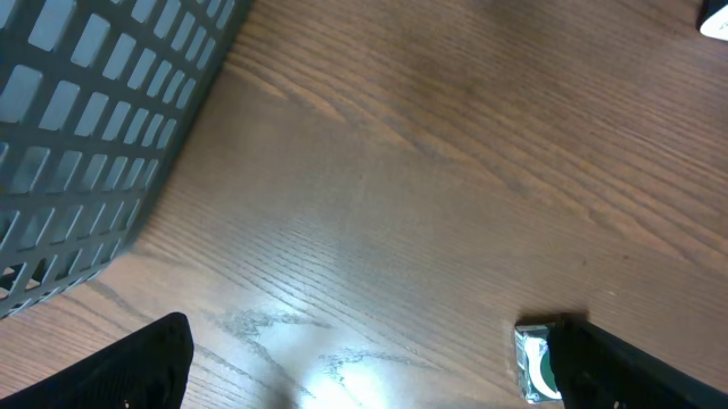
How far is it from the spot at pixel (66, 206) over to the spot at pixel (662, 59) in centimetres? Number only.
49.1
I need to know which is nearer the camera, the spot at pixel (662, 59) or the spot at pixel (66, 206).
spot at pixel (66, 206)
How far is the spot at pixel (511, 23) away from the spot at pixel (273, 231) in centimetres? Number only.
29.6
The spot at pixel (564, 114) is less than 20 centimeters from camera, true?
No
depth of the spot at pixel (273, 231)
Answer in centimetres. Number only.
35.2
